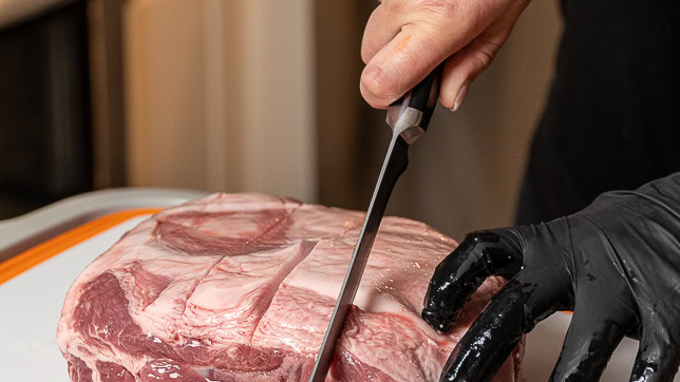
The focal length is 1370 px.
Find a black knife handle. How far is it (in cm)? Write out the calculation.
Location: (423, 96)
Opposite edges: (419, 127), (441, 62)
Size in pixels = sqrt((441 - 419)^2 + (127 - 62)^2) = 69 px
Physical size ≈ 3.7 cm
Depth = focal length * physical size / size in pixels = 1370 * 3.7 / 69 = 73.5 cm
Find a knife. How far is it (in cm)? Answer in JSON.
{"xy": [394, 166], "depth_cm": 69.9}
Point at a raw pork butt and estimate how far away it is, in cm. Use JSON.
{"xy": [257, 343], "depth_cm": 68.3}
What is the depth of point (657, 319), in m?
0.654
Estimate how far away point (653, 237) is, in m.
0.679
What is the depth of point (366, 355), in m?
0.674
